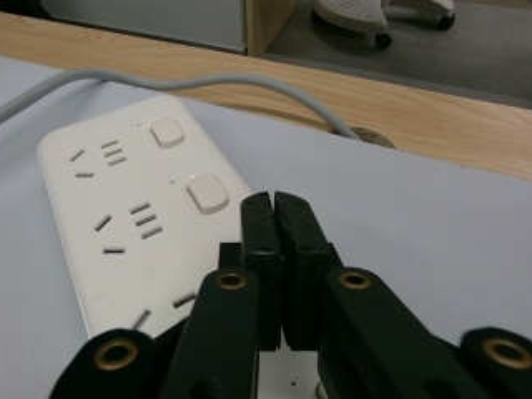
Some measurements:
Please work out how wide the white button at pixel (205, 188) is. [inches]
approx. 0.5 in

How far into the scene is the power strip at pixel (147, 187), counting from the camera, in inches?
approx. 5.6 in

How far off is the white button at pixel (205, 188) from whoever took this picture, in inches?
approx. 5.4 in

